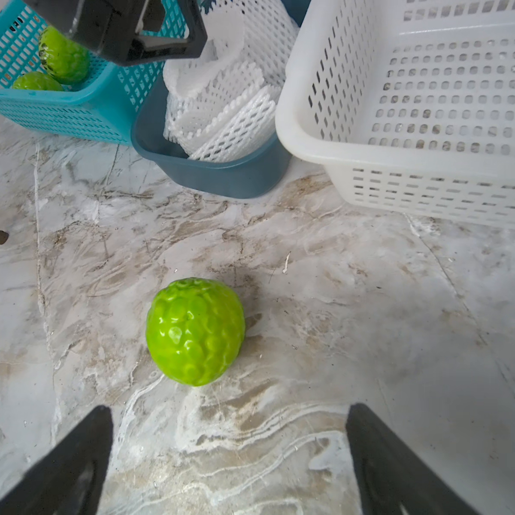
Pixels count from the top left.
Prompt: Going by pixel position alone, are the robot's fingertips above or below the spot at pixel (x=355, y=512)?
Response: Above.

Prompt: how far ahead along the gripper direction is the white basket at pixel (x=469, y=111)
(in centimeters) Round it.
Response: 21 cm.

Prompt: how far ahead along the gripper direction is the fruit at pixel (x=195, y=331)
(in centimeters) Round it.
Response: 9 cm.

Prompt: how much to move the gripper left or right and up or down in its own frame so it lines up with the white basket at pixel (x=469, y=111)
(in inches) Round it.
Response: 8 in to the right / 3 in up.

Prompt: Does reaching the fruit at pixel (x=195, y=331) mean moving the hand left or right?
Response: Left.

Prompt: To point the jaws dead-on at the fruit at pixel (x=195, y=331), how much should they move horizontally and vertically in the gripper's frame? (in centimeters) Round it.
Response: 2 cm to the left / 4 cm down.

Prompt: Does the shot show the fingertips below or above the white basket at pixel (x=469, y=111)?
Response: Below.

